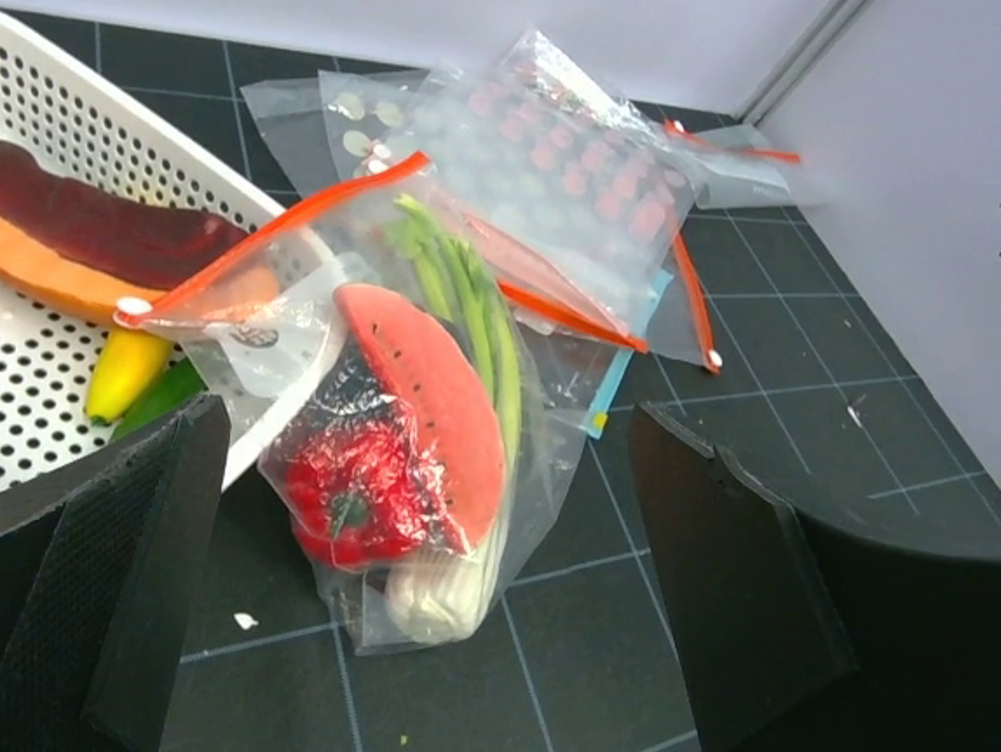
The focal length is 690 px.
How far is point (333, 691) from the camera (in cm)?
34.7
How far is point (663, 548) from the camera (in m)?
0.13
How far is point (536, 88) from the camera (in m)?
0.74
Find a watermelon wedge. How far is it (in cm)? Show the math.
Pixel: (421, 367)
Edges: (384, 288), (493, 522)
Size in the image = √((493 − 384)² + (522 − 288)²) = 258 px
Real size ≈ 13.5 cm
Distance = focal length × real size / size in the image = 690 × 13.5 / 258 = 36.1 cm
